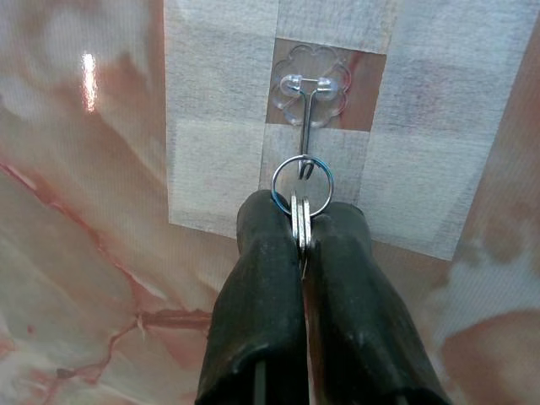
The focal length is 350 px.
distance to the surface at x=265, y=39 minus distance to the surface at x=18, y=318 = -7.6 cm
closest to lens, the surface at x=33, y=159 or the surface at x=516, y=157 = The surface at x=516, y=157
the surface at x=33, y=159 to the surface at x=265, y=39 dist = 9.3 cm
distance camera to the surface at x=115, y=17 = 9.2 cm
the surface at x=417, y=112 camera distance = 8.7 cm
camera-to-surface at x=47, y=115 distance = 11.1 cm
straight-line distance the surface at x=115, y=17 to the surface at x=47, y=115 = 4.2 cm
